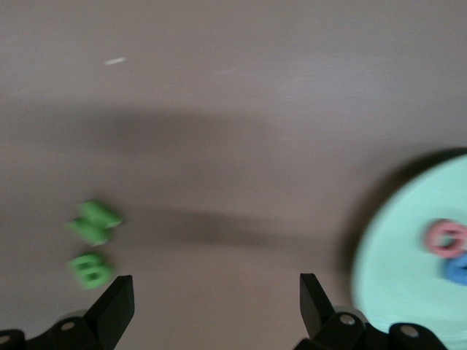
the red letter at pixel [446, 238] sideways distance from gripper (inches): right: 7.5
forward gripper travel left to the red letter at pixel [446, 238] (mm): 71
